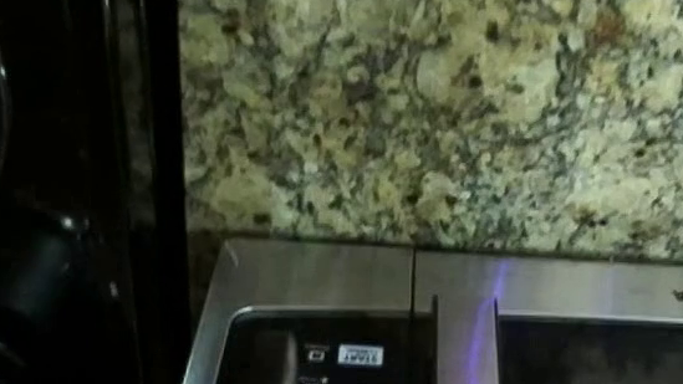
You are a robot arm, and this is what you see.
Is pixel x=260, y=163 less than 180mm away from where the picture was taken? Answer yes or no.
no
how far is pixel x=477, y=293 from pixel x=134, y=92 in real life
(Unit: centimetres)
18.5
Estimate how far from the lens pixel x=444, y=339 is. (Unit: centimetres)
42.0
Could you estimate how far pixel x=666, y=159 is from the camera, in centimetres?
44.5
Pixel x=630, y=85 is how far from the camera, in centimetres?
41.9
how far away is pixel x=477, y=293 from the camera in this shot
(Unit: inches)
17.4
